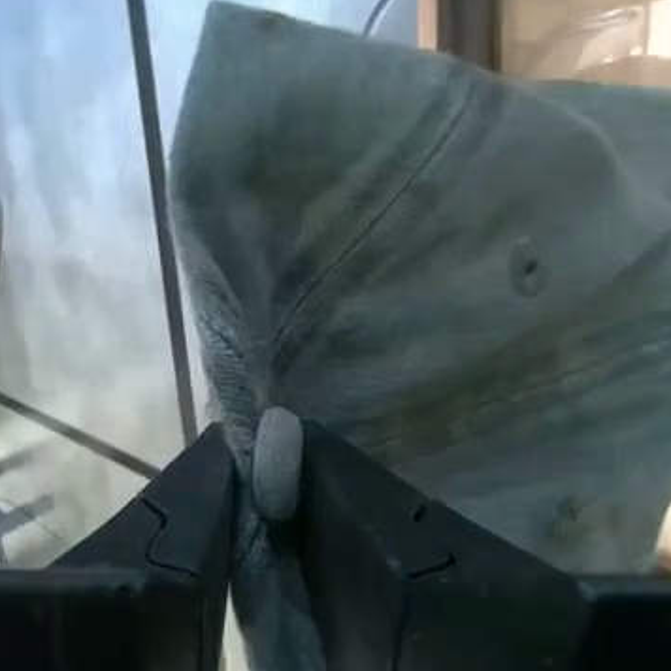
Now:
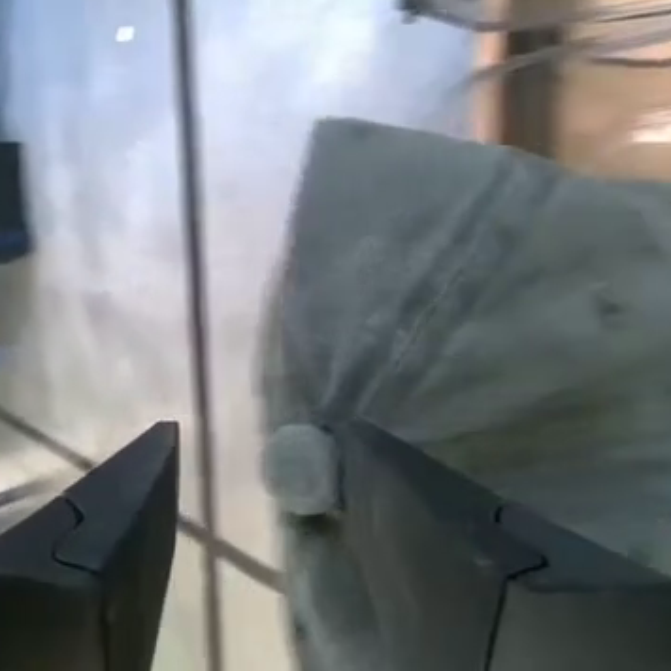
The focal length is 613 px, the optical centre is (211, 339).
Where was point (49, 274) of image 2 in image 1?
[16, 243]
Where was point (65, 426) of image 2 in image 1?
[45, 396]
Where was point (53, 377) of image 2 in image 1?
[30, 347]
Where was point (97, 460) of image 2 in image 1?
[81, 426]
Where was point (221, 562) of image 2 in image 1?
hidden
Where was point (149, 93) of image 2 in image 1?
[102, 46]
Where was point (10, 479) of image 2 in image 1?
out of view
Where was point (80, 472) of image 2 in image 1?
[65, 439]
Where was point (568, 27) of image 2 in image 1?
out of view
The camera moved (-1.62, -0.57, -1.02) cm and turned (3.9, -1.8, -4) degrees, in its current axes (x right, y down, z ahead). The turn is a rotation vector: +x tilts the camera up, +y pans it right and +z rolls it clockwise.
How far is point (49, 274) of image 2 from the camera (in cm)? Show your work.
Same point in image 1: (16, 243)
Lens distortion: small
Corrected for the turn = (16, 243) rotated by (-3.9, 1.8, 4) degrees = (44, 274)
Shift in x = 44 − 49 = -5 px, too small to triangulate
Estimated depth ≈ 250.8 cm
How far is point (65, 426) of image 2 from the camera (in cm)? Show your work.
Same point in image 1: (45, 396)
Lens distortion: small
Corrected for the turn = (45, 396) rotated by (-3.9, 1.8, 4) degrees = (59, 427)
Shift in x = 59 − 65 = -6 px, too small to triangulate
Estimated depth ≈ 266.7 cm
